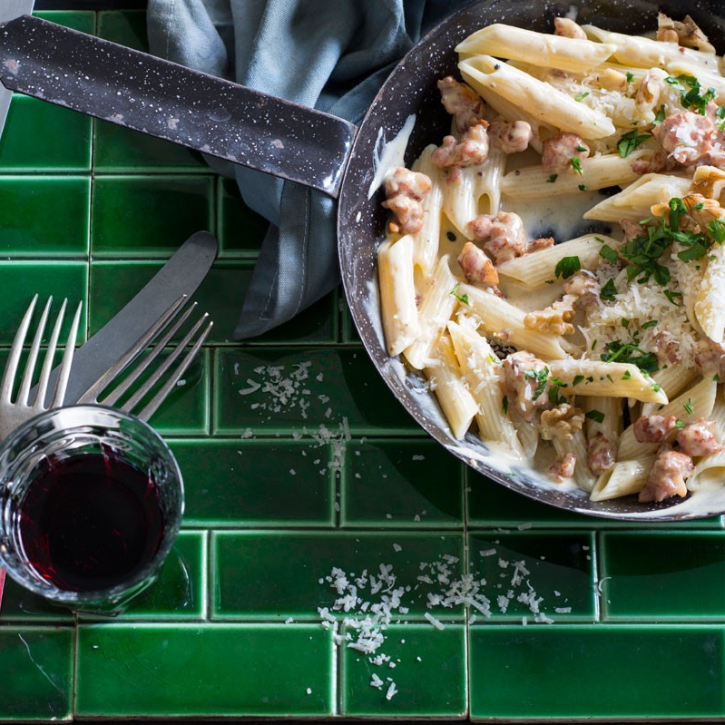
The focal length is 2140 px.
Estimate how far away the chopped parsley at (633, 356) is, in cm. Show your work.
Edge pixels: (604, 348), (658, 363)
Actual size ≈ 2.2 cm
Apparent size = √((658 − 604)² + (363 − 348)²) = 56 px
Distance = focal length × actual size / apparent size = 2140 × 2.2 / 56 = 84.1 cm
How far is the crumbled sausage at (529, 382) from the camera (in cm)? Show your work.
Edge pixels: (525, 351), (530, 423)
Actual size ≈ 2.8 cm
Apparent size = √((530 − 525)² + (423 − 351)²) = 72 px
Distance = focal length × actual size / apparent size = 2140 × 2.8 / 72 = 83.2 cm
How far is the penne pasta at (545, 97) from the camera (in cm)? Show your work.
Edge pixels: (458, 62), (609, 137)
Actual size ≈ 6.7 cm
Apparent size = √((609 − 458)² + (137 − 62)²) = 169 px
Distance = focal length × actual size / apparent size = 2140 × 6.7 / 169 = 84.8 cm
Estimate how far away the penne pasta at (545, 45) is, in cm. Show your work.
Edge pixels: (467, 37), (607, 59)
Actual size ≈ 5.7 cm
Apparent size = √((607 − 467)² + (59 − 37)²) = 142 px
Distance = focal length × actual size / apparent size = 2140 × 5.7 / 142 = 85.9 cm
